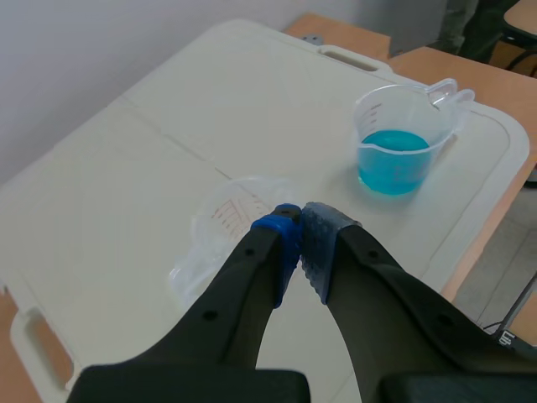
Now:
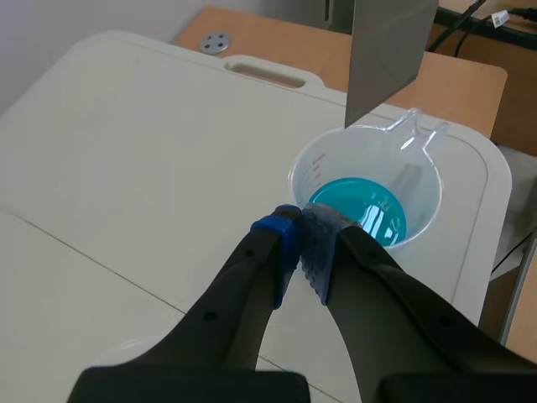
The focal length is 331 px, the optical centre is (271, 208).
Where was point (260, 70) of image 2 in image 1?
[345, 57]
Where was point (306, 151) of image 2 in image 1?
[368, 97]
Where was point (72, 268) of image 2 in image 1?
[192, 166]
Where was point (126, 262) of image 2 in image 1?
[228, 167]
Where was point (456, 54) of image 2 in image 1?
[531, 74]
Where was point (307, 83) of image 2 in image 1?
[379, 69]
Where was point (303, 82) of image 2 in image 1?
[376, 68]
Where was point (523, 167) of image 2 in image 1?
out of view
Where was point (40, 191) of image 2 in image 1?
[176, 118]
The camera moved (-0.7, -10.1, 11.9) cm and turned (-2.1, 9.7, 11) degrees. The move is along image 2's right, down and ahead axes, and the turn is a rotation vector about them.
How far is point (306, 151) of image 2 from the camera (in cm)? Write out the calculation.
Same point in image 1: (368, 97)
Lens distortion: small
Without the rotation = (368, 97) rotated by (2.1, -9.7, -11) degrees = (287, 76)
Parallax in y = 76 - 151 = -75 px
Pixels from centre = 76 - 208 = -132 px
Depth = (focal length * move down - pixels from centre * move ahead) / parallax = (331 * (-10.1) - (-132) * 11.9) / (-75) = (-3343.1 - (-1570.8)) / (-75) = -1772.3 / (-75) = 23.6 cm
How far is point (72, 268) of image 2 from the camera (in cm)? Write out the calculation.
Same point in image 1: (192, 166)
Lens distortion: small
Without the rotation = (192, 166) rotated by (2.1, -9.7, -11) degrees = (121, 173)
Parallax in y = 173 - 268 = -95 px
Pixels from centre = 173 - 208 = -35 px
Depth = (focal length * move down - pixels from centre * move ahead) / parallax = (331 * (-10.1) - (-35) * 11.9) / (-95) = (-3343.1 - (-416.5)) / (-95) = -2926.6 / (-95) = 30.8 cm
